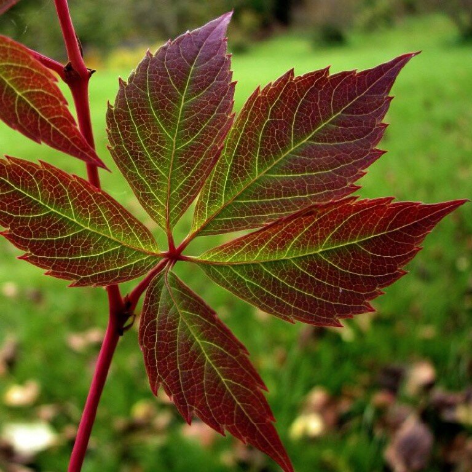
Along its longest axis, the red leaflet at 324,257 measures eight centimetres.
The overall length of the red stem at 144,284 works out to two centimetres.
The red stem at 144,284 sits twenty-eight centimetres from the camera.
The 3D distance between the red leaflet at 324,257 and the red stem at 144,284 comes to six centimetres.
The red leaflet at 324,257 lies at roughly twenty-seven centimetres from the camera.
The red leaflet at 324,257 is approximately four centimetres in width.
